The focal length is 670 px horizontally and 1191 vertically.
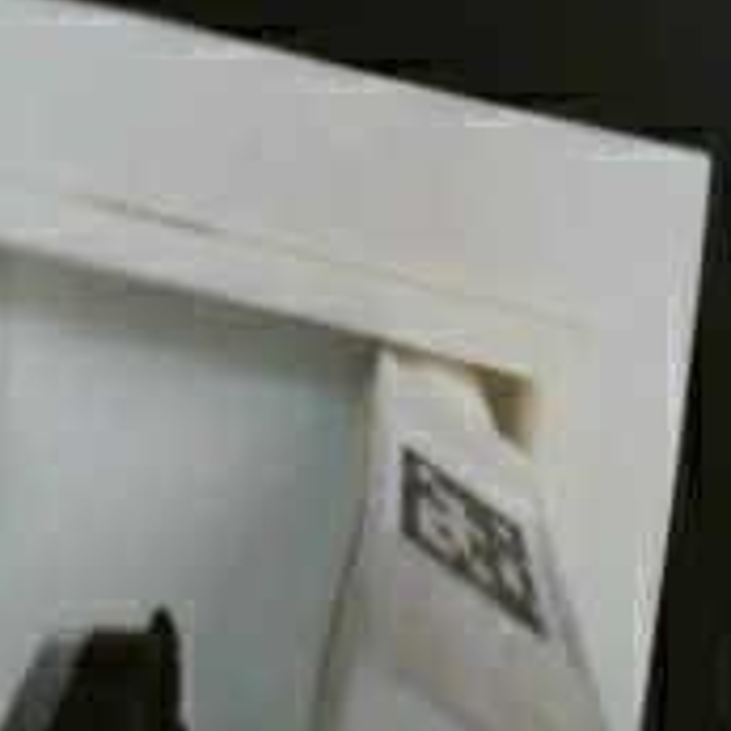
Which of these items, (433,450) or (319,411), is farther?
(319,411)

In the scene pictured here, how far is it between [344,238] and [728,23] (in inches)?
3.47

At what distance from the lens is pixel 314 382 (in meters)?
0.154

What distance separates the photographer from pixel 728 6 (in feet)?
0.452

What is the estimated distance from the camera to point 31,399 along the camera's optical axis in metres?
0.160

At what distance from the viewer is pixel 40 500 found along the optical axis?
0.163 meters

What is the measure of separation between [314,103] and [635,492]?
0.072 m

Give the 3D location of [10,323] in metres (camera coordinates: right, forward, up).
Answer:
(-0.081, 0.158, 0.006)

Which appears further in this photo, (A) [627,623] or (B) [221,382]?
(B) [221,382]

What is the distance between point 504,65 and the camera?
0.143 meters

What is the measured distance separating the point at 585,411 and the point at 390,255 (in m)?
0.039

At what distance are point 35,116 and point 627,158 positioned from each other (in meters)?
0.106

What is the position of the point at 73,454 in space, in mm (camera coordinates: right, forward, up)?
(-68, 161, -11)

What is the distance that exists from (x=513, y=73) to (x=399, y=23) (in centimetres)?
2.6

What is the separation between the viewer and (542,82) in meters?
0.143

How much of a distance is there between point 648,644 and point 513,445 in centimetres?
3.4

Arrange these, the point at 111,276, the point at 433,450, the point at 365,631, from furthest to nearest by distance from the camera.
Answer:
the point at 111,276 → the point at 433,450 → the point at 365,631

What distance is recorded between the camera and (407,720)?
6.6cm

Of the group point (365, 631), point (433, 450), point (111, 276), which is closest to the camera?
point (365, 631)

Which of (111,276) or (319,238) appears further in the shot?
(111,276)

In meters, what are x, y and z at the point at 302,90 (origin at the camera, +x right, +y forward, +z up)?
(-0.011, 0.119, 0.028)

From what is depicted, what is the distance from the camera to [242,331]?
6.04 inches

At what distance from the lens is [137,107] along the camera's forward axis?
0.401 ft
